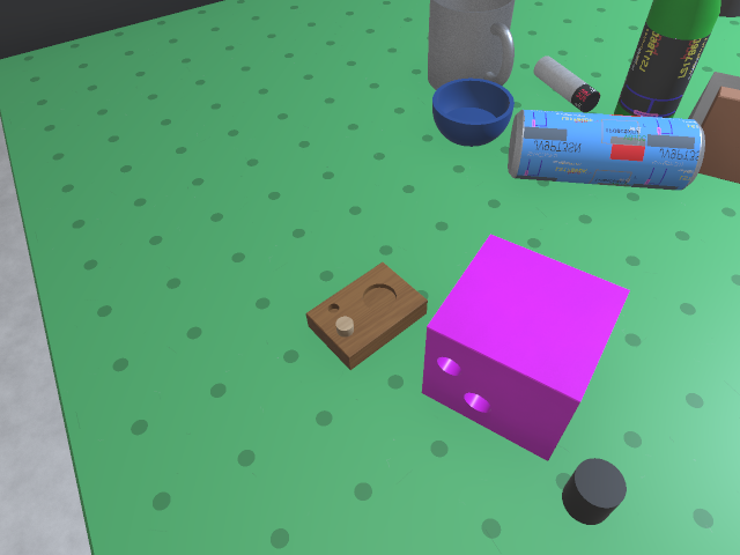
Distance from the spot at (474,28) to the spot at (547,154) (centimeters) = 14.2
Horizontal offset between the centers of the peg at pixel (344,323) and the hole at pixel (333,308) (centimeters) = 1.9
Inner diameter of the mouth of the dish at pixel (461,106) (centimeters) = 6.2
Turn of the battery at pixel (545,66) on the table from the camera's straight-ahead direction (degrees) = 24
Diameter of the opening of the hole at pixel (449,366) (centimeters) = 1.5
